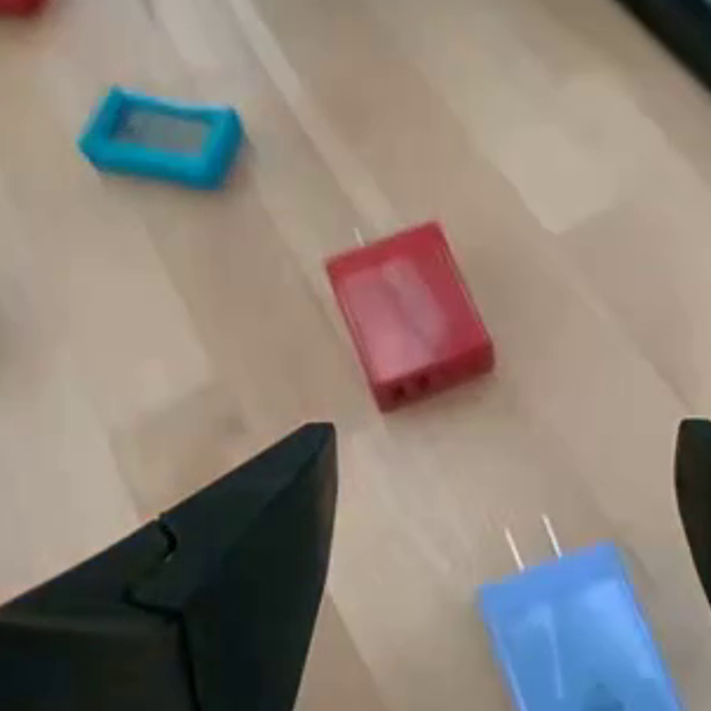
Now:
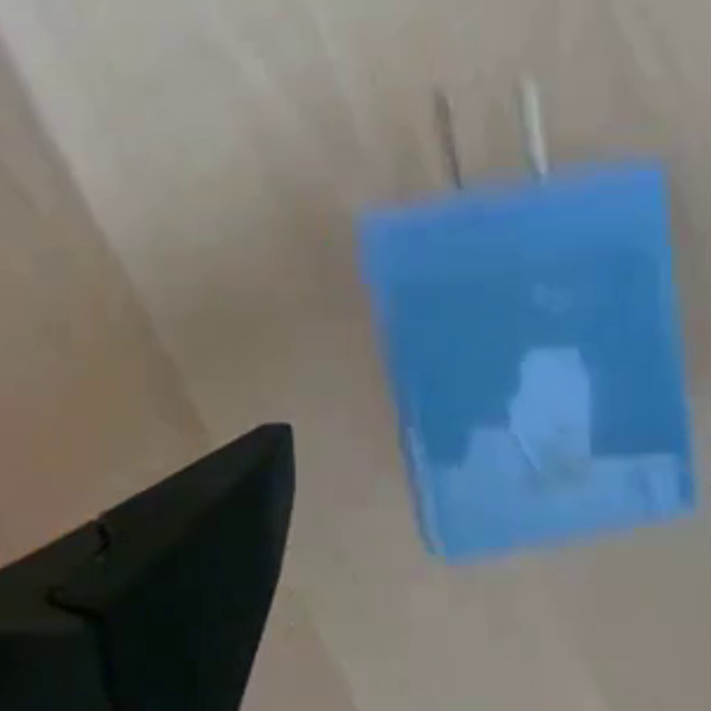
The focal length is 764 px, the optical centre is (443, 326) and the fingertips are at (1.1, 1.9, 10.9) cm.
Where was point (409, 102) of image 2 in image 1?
[491, 533]
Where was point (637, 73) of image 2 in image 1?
[595, 508]
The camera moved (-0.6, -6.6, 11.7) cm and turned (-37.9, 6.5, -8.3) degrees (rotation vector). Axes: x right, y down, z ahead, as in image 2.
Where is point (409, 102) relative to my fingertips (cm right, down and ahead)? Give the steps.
In image 1: (491, 533)
Lens distortion: small
With the camera's turn undone = (491, 533) rotated by (37.9, -6.5, 8.3) degrees = (409, 5)
Parallax in y = 5 - 102 = -97 px
Pixels from centre = 5 - 326 = -321 px
Depth = (focal length * move down - pixels from centre * move ahead) / parallax = (764 * (-6.6) - (-321) * 11.7) / (-97) = (-5042.4 - (-3755.7)) / (-97) = -1286.7 / (-97) = 13.3 cm
Right of the camera = (x - centre x) * depth / focal length = (409 - 443) * 13.3 / 764 = -0.6 cm
Down from the camera = (y - centre y) * depth / focal length = (102 - 326) * 13.3 / 764 = -3.9 cm
From the fingertips = (right, down, depth) - fingertips = (-0.6, -3.9, 13.3) - (1.1, 1.9, 10.9) = (-1.7, -5.8, 2.4) cm
Would the fingertips close on that exact spot? no
